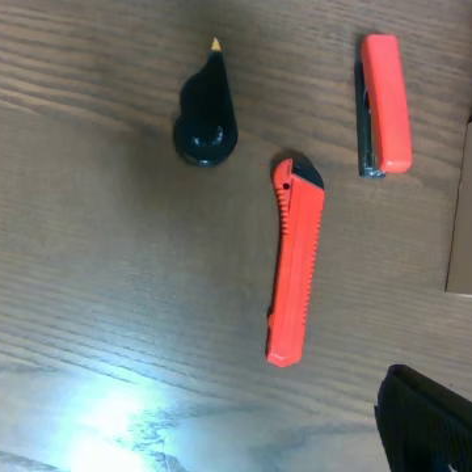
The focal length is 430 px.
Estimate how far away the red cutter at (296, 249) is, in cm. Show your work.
True size ≈ 15.0 cm
Opposite edges: (293, 364), (299, 155)
Size in pixels = sqrt((299 - 293)^2 + (364 - 155)^2) = 209 px
Distance = focal length * true size / size in pixels = 430 * 15.0 / 209 = 30.9 cm
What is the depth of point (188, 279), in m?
0.314
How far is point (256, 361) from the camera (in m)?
0.311
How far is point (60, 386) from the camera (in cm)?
30.4
